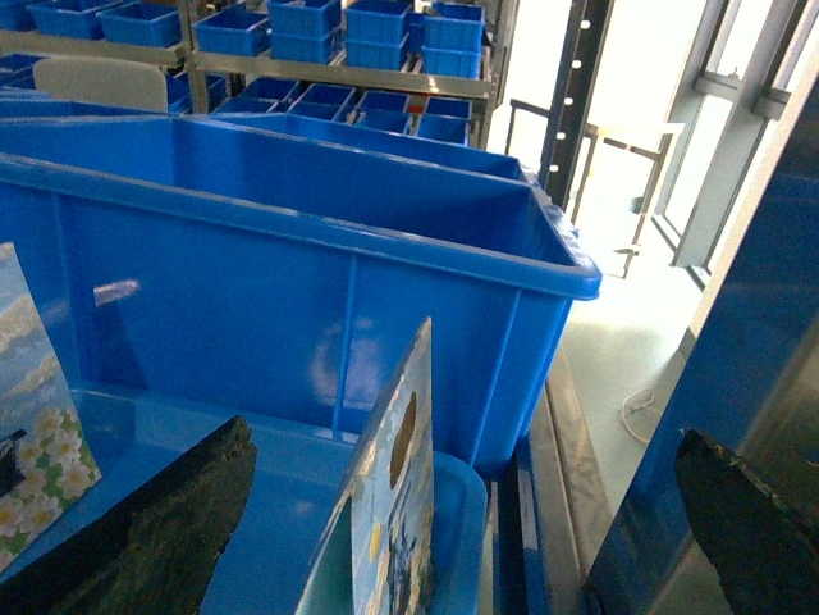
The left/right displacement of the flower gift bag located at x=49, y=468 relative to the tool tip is 22 cm left.
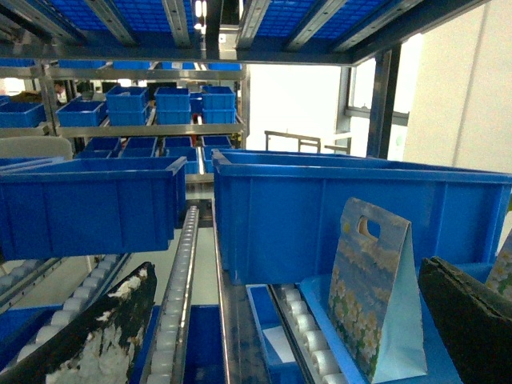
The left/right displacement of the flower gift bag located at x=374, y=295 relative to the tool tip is 10 cm right.
